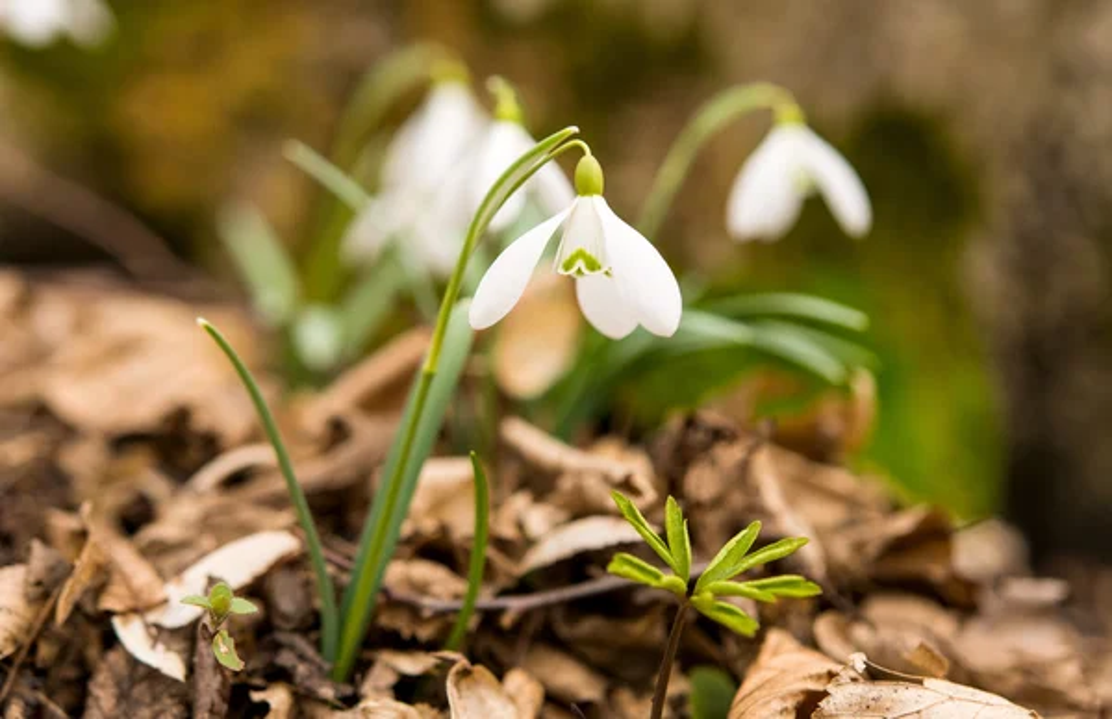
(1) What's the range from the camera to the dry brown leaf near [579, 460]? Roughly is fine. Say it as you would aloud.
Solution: two hundred fifty-three millimetres
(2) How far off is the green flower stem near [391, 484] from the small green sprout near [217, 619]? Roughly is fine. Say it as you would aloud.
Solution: thirty millimetres
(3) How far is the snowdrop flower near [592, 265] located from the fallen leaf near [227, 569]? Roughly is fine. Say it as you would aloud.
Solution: seventy-two millimetres
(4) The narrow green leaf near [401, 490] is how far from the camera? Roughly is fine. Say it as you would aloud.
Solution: two hundred sixteen millimetres
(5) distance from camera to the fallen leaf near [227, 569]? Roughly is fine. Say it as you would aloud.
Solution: two hundred twenty-two millimetres
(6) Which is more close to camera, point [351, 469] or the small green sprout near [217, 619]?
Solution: the small green sprout near [217, 619]
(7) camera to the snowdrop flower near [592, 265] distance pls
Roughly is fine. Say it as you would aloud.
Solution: one hundred ninety-eight millimetres
